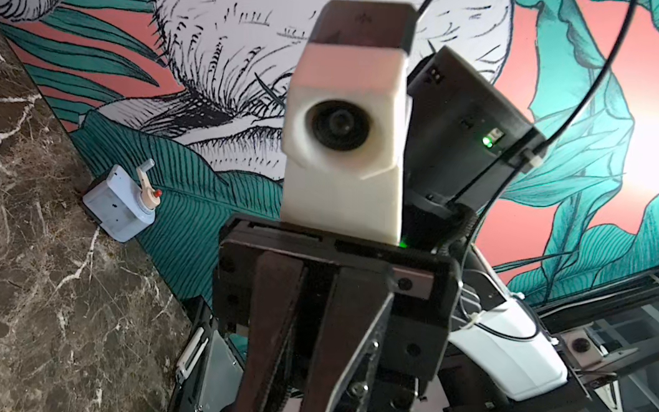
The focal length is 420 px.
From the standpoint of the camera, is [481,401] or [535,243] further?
[535,243]

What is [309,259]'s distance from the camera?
167mm

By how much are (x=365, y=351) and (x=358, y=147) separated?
0.217 feet

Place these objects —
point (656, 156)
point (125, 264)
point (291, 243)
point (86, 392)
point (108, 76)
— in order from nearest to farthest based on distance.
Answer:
point (291, 243) < point (86, 392) < point (125, 264) < point (108, 76) < point (656, 156)

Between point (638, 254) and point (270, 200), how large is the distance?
0.603m

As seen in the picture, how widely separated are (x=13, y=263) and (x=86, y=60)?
0.342m

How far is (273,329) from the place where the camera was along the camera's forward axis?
0.468 ft

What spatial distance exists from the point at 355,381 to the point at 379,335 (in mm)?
21

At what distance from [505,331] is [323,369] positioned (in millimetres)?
257

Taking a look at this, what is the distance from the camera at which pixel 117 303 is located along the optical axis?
510mm

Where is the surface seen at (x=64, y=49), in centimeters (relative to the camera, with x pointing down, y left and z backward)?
(-22.2, 39.5, -58.1)

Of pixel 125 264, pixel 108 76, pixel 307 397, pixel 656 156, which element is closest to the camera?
pixel 307 397

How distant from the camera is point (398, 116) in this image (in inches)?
5.14

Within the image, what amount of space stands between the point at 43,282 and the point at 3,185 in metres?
0.110

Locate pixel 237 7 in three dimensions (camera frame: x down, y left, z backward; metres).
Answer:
(-0.254, 0.131, -0.594)

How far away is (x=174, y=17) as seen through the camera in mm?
587

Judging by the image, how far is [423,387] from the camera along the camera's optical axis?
0.190 m

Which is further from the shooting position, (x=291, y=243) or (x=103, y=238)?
(x=103, y=238)

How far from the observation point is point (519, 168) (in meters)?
0.240

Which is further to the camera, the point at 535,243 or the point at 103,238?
the point at 535,243

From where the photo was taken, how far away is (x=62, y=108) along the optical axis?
23.94 inches

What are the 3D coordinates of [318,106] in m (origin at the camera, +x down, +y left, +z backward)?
(-0.027, 0.005, -0.130)

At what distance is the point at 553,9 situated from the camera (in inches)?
25.24
